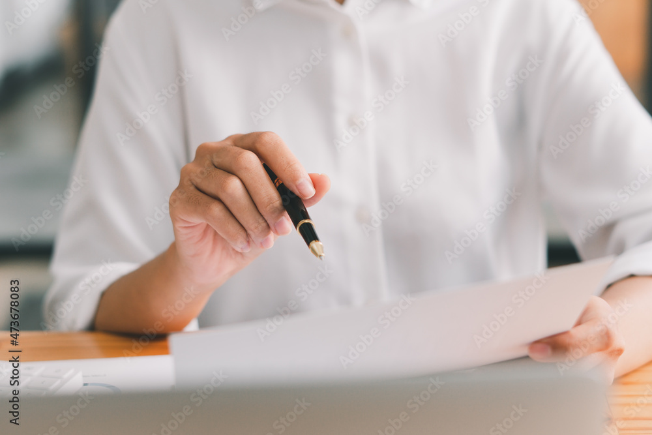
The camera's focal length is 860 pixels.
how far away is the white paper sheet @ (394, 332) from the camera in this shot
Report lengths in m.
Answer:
It's about 0.515 meters away.
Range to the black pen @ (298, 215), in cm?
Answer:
Maybe 58.3 centimeters.
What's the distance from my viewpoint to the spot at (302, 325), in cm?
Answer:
Looks like 51.0 centimeters.
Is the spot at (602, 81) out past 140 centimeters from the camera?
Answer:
no
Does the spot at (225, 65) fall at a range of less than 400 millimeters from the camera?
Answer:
no
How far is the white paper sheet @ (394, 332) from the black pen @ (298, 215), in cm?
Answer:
Somewhere around 11.5 centimeters.
